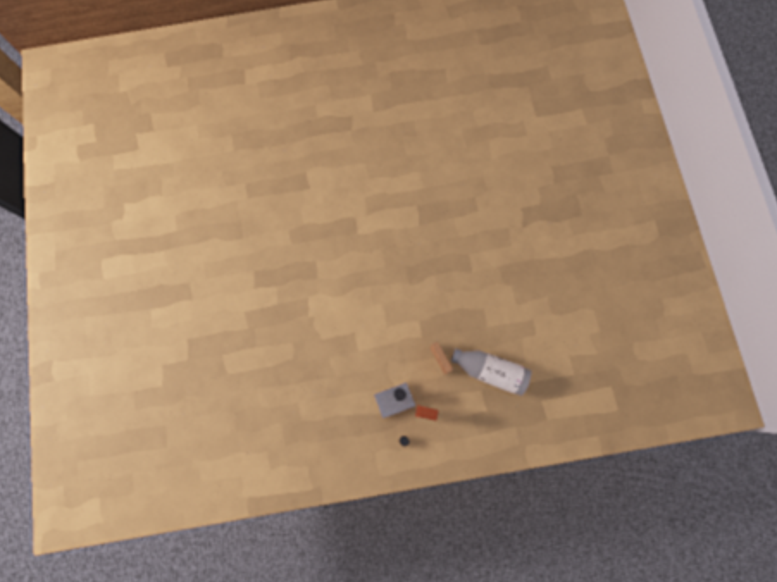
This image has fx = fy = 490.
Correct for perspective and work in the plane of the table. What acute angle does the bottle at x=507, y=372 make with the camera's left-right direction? around 21°
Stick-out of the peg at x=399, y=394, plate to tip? around 51 millimeters
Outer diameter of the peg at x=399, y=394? around 26 millimeters
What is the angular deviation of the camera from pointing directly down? around 13°
